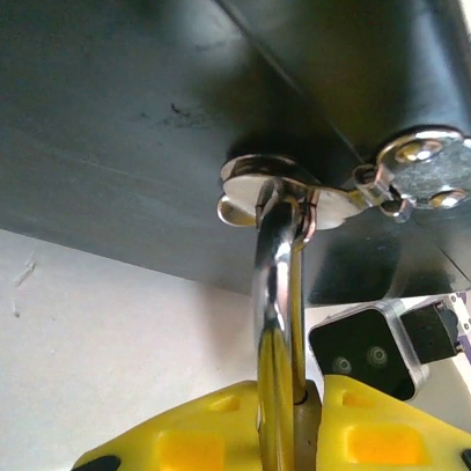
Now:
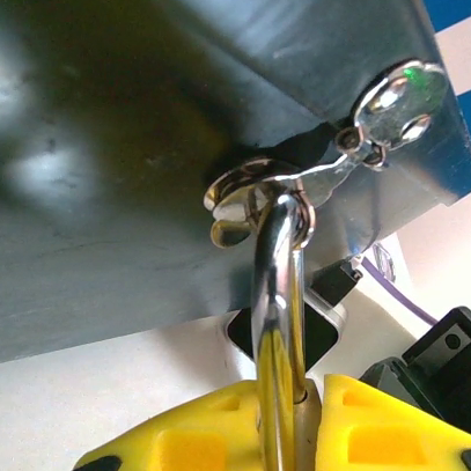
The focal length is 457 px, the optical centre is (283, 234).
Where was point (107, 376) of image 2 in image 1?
[196, 316]
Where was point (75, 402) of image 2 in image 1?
[169, 328]
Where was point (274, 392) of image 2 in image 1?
moved
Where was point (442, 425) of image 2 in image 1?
on the gripper
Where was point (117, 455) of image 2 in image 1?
on the gripper
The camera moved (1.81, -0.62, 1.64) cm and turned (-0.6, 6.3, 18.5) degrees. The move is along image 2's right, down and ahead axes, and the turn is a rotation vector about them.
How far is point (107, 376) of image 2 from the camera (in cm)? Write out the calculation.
Match in image 1: (196, 316)
Lens distortion: small
Corrected for the turn = (196, 316) rotated by (0.6, -6.3, -18.5) degrees = (175, 345)
Disparity in x = 175 - 107 = 68 px
Pixels from centre = 175 - 283 = -108 px
Depth = (focal length * move right - pixels from centre * move ahead) / disparity = (457 * 1.81 - (-108) * 1.64) / 68 = (827.17 - (-177.12)) / 68 = 1004.29 / 68 = 14.8 cm
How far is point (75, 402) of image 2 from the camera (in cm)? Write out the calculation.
Match in image 1: (169, 328)
Lens distortion: small
Corrected for the turn = (169, 328) rotated by (0.6, -6.3, -18.5) degrees = (152, 366)
Disparity in x = 152 - 75 = 77 px
Pixels from centre = 152 - 283 = -131 px
Depth = (focal length * move right - pixels from centre * move ahead) / disparity = (457 * 1.81 - (-131) * 1.64) / 77 = (827.17 - (-214.84)) / 77 = 1042.01 / 77 = 13.5 cm
